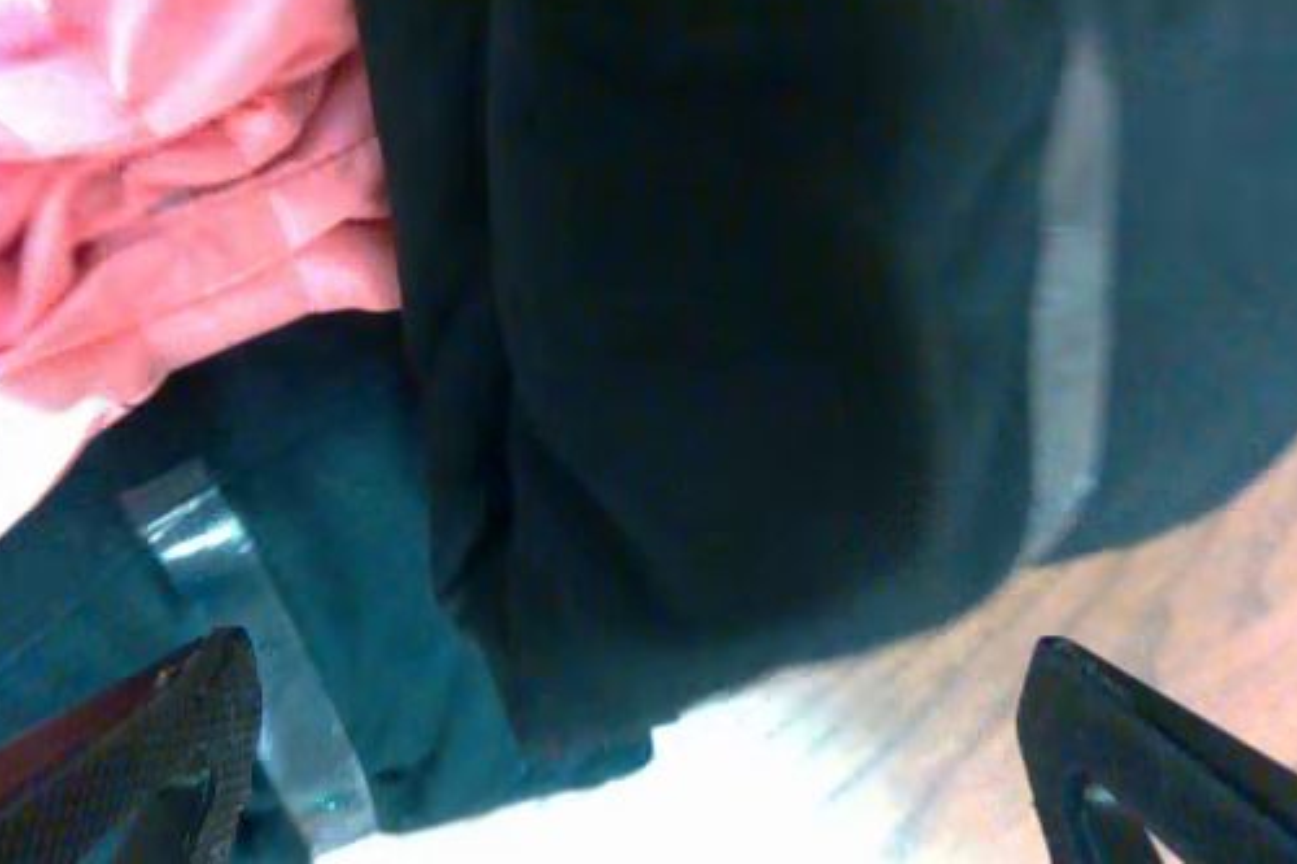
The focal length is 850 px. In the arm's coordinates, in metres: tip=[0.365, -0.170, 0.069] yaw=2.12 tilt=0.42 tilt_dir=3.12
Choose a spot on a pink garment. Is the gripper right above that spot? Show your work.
Pink garment: pixel (102, 203)
Where the gripper would land: (548, 534)
Error right in the picture ≈ -0.062 m
Error up in the picture ≈ 0.058 m
Picture right, in the arm's axes = (cos(yaw), sin(yaw)) = (cos(2.12), sin(2.12)) = (-0.522, 0.853)
Picture up, in the arm's axes = (-sin(yaw), cos(yaw)) = (-0.853, -0.522)
Move = error right × picture right + error up × picture up = -0.062 × (-0.522, 0.853) + 0.058 × (-0.853, -0.522) = (-0.017, -0.083) m
New position = tip + move = (0.365, -0.170) + (-0.017, -0.083) = (0.348, -0.253) m
Length of the move = √((-0.017)² + (-0.083)²) = 0.085 m
Lined up (within 0.02 m)? 0.085 ≥ 0.02, so no
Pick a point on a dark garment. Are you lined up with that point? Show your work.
Dark garment: pixel (55, 616)
Where the gripper would land: (548, 534)
Error right in the picture ≈ -0.076 m
Error up in the picture ≈ 0.001 m
Picture right, in the arm's axes = (cos(yaw), sin(yaw)) = (cos(2.12), sin(2.12)) = (-0.522, 0.853)
Picture up, in the arm's axes = (-sin(yaw), cos(yaw)) = (-0.853, -0.522)
Move = error right × picture right + error up × picture up = -0.076 × (-0.522, 0.853) + 0.001 × (-0.853, -0.522) = (0.039, -0.065) m
New position = tip + move = (0.365, -0.170) + (0.039, -0.065) = (0.404, -0.235) m
Length of the move = √(0.039² + (-0.065)²) = 0.076 m
Lined up (within 0.02 m)? 0.076 ≥ 0.02, so no
